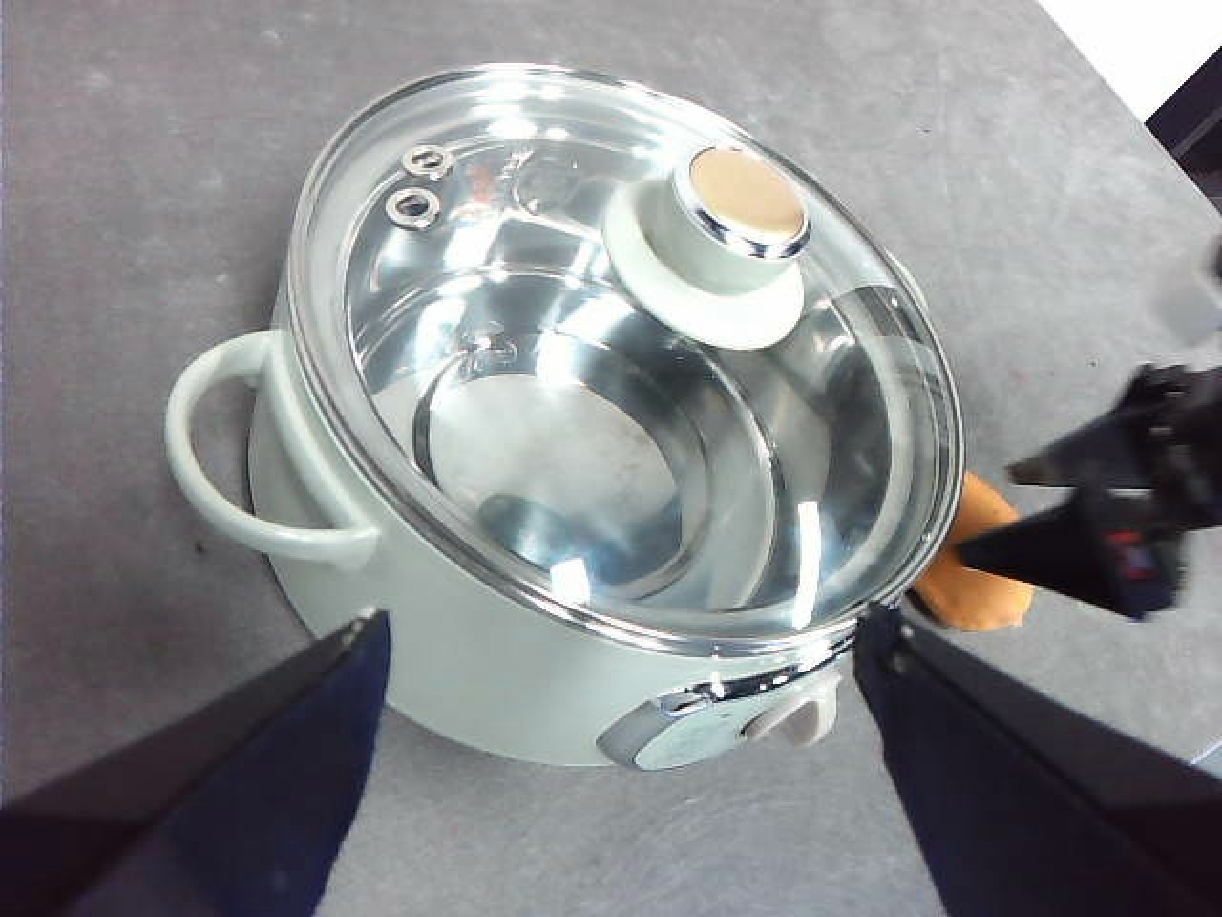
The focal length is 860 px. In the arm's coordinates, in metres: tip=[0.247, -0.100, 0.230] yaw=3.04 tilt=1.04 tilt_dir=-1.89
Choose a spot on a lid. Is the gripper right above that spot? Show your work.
Lid: at (604, 344)
Where the gripper would land: (402, 898)
Offset right in the image ≈ 0.051 m
Offset up in the image ≈ 0.235 m
Image right, in the arm's axes = (cos(yaw), sin(yaw)) = (cos(3.04), sin(3.04)) = (-0.995, 0.101)
Image up, in the arm's axes = (-sin(yaw), cos(yaw)) = (-0.101, -0.995)
Move = offset right × image right + offset up × image up = 0.051 × (-0.995, 0.101) + 0.235 × (-0.101, -0.995) = (-0.074, -0.229) m
New position = tip + move = (0.247, -0.100) + (-0.074, -0.229) = (0.173, -0.329) m
Distance to move = √((-0.074)² + (-0.229)²) = 0.241 m
Lined up (within 0.02 m)? 0.241 ≥ 0.02, so no
